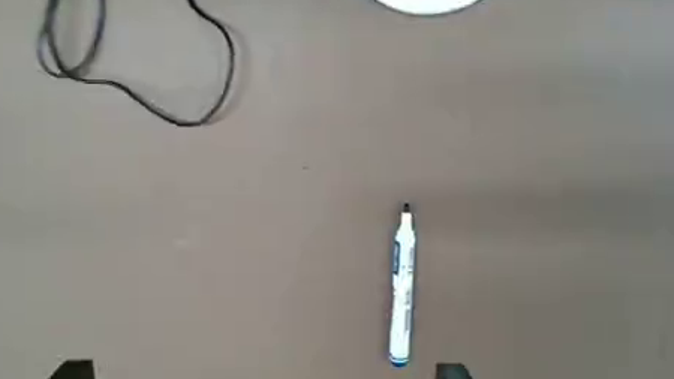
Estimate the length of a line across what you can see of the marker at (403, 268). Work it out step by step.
Actual size: about 13.6 cm
Endpoints: (400, 366), (405, 204)
Size in the image = sqrt((405 - 400)^2 + (366 - 204)^2) = 162 px
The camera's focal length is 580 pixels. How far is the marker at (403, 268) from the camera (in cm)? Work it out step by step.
Distance from the camera = focal length * actual size / size in the image = 580 * 13.6 / 162 = 48.7 cm
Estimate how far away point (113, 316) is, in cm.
51.6
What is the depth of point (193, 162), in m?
0.483
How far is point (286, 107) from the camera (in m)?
0.465
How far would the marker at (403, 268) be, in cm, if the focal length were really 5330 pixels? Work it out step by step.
Distance from the camera = focal length * actual size / size in the image = 5330 * 13.6 / 162 = 447.5 cm
